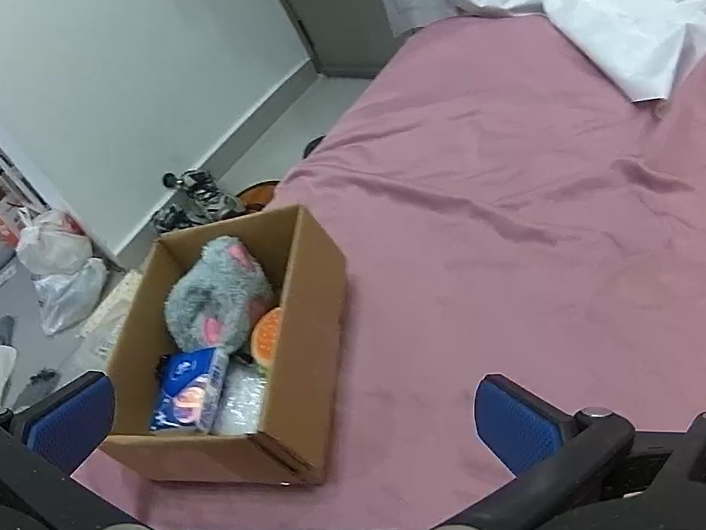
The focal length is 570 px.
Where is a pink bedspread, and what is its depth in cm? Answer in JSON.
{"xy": [563, 239], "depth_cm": 40.2}
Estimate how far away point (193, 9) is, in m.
1.475
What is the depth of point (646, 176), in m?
0.388
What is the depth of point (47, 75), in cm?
126.5
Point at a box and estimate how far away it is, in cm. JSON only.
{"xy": [296, 252], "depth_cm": 40.0}
